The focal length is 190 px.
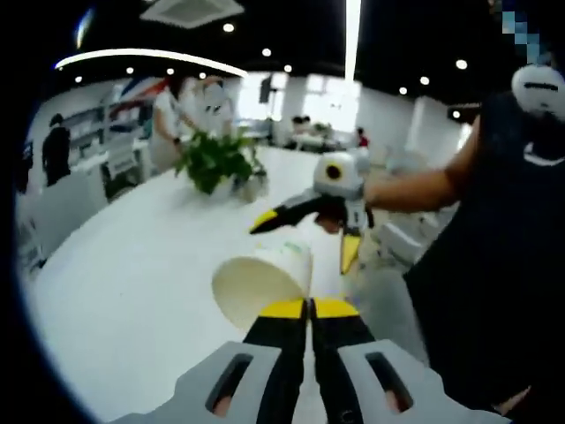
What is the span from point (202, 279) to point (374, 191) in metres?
0.469

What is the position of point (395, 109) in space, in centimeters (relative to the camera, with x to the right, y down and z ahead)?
(267.6, -303.6, 420.2)

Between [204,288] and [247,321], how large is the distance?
0.385 meters

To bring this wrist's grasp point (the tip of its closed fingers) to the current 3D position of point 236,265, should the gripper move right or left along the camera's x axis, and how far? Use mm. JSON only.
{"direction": "left", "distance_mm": 36}

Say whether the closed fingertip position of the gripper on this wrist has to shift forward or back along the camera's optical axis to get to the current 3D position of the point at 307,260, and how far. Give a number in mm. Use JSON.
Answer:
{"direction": "forward", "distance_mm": 19}

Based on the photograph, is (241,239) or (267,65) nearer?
(241,239)

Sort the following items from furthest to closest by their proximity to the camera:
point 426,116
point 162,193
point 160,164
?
1. point 426,116
2. point 160,164
3. point 162,193

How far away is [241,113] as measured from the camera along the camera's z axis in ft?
16.046

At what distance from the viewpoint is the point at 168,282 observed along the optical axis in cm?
39.3

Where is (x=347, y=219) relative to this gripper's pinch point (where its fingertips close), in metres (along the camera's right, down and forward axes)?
(0.068, -0.047, 0.137)

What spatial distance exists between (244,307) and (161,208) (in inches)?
32.20

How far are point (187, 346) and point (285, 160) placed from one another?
1451 millimetres

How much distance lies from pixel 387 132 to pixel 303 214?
5.462 metres

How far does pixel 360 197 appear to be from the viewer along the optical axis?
0.283 m

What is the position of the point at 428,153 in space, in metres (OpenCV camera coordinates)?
(3.269, -1.646, 3.824)

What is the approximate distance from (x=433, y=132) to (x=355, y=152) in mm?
5086

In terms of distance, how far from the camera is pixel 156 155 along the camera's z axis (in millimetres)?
1783

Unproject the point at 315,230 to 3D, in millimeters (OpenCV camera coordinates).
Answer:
(53, 51, 704)

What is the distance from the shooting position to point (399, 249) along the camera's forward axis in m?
1.129

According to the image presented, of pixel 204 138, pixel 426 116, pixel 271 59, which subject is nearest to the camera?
pixel 204 138

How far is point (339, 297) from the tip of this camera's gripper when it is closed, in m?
0.386

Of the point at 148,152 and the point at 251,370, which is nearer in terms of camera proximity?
the point at 251,370

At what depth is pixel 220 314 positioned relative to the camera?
36.4cm

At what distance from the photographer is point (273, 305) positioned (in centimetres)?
9.9

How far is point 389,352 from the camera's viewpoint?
5.1 centimetres

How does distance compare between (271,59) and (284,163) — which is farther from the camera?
(271,59)

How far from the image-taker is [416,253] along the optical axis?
40.48 inches
